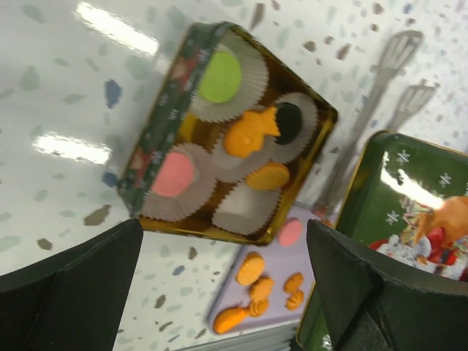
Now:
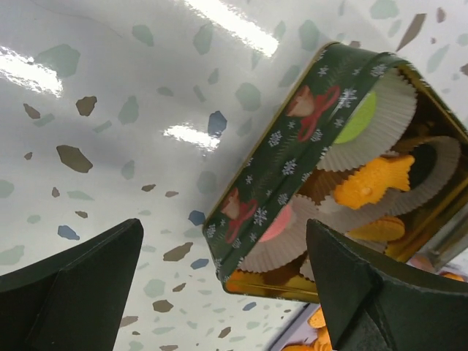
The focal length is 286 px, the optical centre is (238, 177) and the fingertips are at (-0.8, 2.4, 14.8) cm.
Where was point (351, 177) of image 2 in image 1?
[232, 128]
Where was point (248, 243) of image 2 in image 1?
[149, 179]
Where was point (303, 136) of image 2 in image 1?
[181, 90]
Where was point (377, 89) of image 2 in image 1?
[238, 58]
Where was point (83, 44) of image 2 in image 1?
out of view
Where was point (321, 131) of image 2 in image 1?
[191, 82]
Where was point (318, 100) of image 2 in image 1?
[188, 63]
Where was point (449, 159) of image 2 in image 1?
[310, 113]
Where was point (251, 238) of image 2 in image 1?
[152, 174]
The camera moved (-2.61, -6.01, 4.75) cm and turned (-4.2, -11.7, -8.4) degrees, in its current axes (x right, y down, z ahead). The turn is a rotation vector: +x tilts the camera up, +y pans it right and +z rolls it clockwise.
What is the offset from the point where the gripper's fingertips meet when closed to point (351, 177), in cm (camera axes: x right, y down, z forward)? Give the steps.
In image 1: (232, 128)
Lens distortion: small
Corrected for the turn = (232, 128) rotated by (4.2, 11.7, 8.4) degrees = (300, 109)
Parallax in y = 109 - 177 = -68 px
Pixels from centre = 109 - 177 = -68 px
Depth = (focal length * move down - pixels from centre * move ahead) / parallax = (286 * (-6.01) - (-68) * 4.75) / (-68) = (-1718.86 - (-323)) / (-68) = -1395.86 / (-68) = 20.5 cm
Right of the camera = (x - centre x) * depth / focal length = (351 - 238) * 20.5 / 286 = 8.1 cm
Down from the camera = (y - centre y) * depth / focal length = (177 - 177) * 20.5 / 286 = 0.0 cm
From the fingertips = (right, down, depth) - fingertips = (8.1, 0.0, 20.5) - (-0.8, 2.4, 14.8) = (8.9, -2.4, 5.7) cm
Between the fingers? no
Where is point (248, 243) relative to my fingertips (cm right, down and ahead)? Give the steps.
In image 1: (149, 179)
Lens distortion: small
Corrected for the turn = (149, 179) rotated by (4.2, 11.7, 8.4) degrees = (212, 150)
Parallax in y = 150 - 243 = -93 px
Pixels from centre = 150 - 177 = -27 px
Depth = (focal length * move down - pixels from centre * move ahead) / parallax = (286 * (-6.01) - (-27) * 4.75) / (-93) = (-1718.86 - (-128.25)) / (-93) = -1590.61 / (-93) = 17.1 cm
Right of the camera = (x - centre x) * depth / focal length = (248 - 238) * 17.1 / 286 = 0.6 cm
Down from the camera = (y - centre y) * depth / focal length = (243 - 177) * 17.1 / 286 = 3.9 cm
From the fingertips = (right, down, depth) - fingertips = (0.6, 3.9, 17.1) - (-0.8, 2.4, 14.8) = (1.4, 1.5, 2.3) cm
Between the fingers? no
